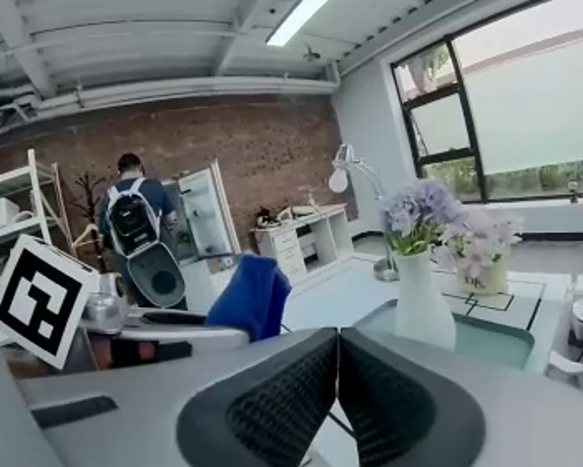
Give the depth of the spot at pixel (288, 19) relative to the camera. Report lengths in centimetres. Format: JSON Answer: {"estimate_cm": 171.9}
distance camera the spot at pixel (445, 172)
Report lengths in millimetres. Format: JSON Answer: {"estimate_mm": 2880}
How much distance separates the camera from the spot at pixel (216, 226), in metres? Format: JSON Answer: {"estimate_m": 2.279}
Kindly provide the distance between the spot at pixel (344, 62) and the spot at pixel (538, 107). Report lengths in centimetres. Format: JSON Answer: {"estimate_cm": 278.1}
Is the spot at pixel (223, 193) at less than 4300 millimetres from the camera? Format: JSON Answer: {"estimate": true}
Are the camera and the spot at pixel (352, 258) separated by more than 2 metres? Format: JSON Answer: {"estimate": false}
